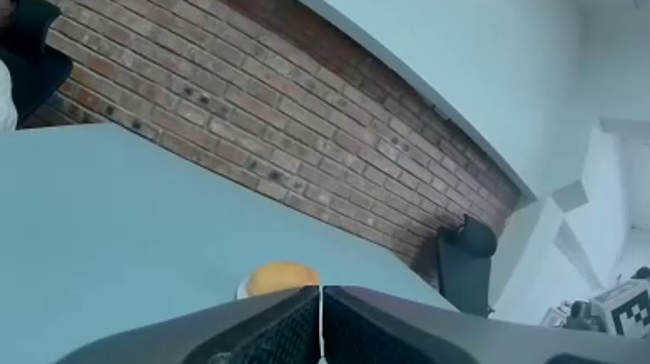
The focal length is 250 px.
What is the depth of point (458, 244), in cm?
108.8
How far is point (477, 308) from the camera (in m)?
1.03
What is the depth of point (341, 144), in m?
0.97
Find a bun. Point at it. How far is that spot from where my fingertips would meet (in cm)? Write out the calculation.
Where the fingertips would meet: at (332, 279), depth ≈ 11.0 cm
Bun: at (281, 278), depth ≈ 30.5 cm
Forward = object depth − fingertip depth = 30.5 − 11.0 = 19.5 cm
Right of the fingertips ≈ -5.1 cm
Down from the fingertips ≈ 9.3 cm
Total distance = √(forward² + right² + down²) = √(19.5² + (-5.1)² + 9.3²) = 22.2 cm
